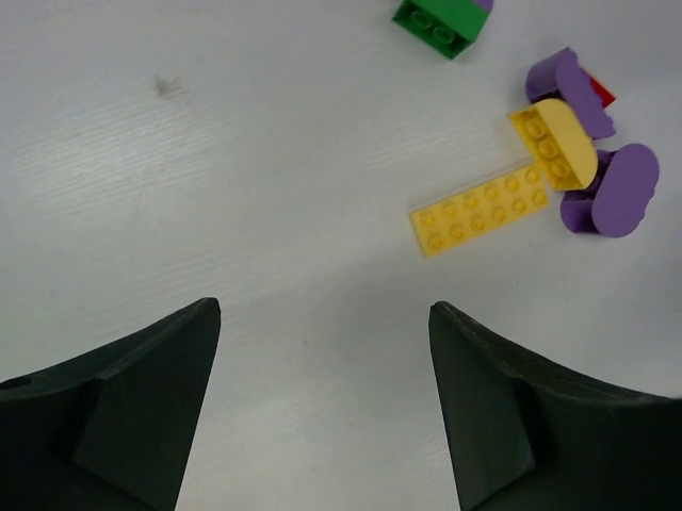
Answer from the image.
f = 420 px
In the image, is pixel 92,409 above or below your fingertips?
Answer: below
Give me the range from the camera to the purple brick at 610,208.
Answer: 26.6 cm
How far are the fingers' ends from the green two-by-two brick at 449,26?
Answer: 18.8 cm
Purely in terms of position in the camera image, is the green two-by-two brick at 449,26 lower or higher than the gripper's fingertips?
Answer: higher
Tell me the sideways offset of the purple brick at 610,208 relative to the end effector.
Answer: right by 18.1 cm
